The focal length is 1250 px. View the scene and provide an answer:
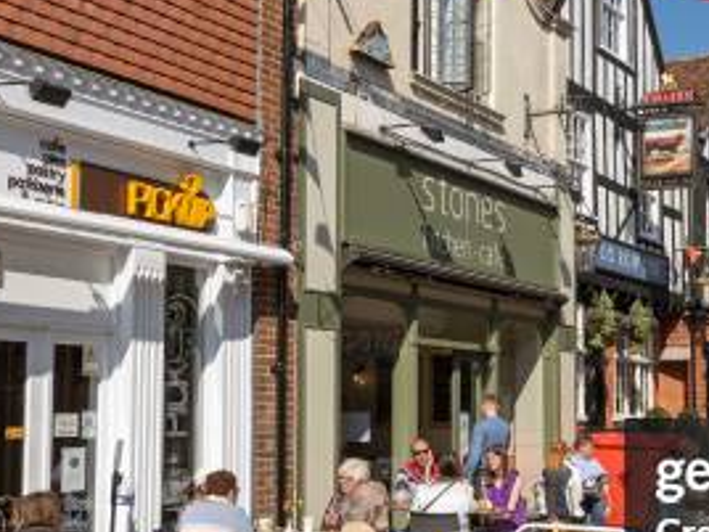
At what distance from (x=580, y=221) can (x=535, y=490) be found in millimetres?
5365

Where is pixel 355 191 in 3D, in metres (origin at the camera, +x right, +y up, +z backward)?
(0.02, 0.73, -12.47)

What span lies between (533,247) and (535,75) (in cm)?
242

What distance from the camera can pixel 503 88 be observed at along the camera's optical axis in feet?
52.4

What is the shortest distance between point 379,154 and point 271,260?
3.02 metres

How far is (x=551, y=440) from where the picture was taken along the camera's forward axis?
1638 cm

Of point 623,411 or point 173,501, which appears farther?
point 623,411

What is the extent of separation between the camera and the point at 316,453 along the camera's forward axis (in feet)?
38.3

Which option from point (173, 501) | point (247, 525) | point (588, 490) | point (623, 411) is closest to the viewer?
point (247, 525)

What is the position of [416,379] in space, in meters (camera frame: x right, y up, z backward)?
(0.69, -1.26, -13.84)

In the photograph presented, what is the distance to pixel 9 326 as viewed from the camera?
8909 mm

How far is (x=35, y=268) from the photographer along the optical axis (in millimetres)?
9146

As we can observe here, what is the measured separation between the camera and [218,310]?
35.0 feet

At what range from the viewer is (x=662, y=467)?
35.9 ft

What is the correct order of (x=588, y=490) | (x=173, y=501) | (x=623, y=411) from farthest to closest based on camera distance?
(x=623, y=411) > (x=588, y=490) > (x=173, y=501)

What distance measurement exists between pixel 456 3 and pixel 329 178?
12.4ft

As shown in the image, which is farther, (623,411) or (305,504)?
(623,411)

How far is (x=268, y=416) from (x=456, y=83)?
5.28 m

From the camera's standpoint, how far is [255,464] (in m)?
11.0

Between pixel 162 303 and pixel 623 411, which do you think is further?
pixel 623 411

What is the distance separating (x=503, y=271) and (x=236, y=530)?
751 centimetres

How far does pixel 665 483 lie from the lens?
10797 mm

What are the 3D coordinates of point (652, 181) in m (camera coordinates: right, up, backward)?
(5.27, 1.51, -21.90)
